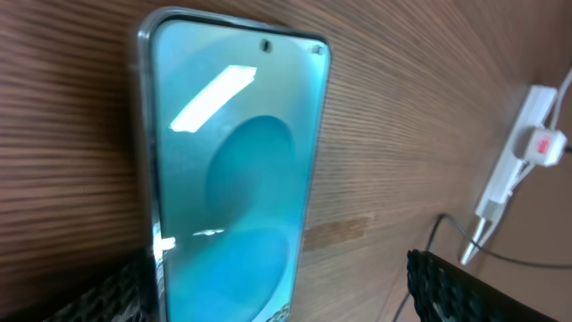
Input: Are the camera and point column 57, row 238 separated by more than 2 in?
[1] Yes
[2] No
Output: [1]
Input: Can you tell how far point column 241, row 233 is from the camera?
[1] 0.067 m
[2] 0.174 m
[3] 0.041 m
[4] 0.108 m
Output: [4]
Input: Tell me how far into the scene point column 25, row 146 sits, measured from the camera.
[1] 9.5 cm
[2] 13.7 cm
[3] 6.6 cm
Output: [3]
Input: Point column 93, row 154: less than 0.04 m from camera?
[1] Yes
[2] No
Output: [2]
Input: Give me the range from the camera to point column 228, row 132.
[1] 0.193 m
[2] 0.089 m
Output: [2]
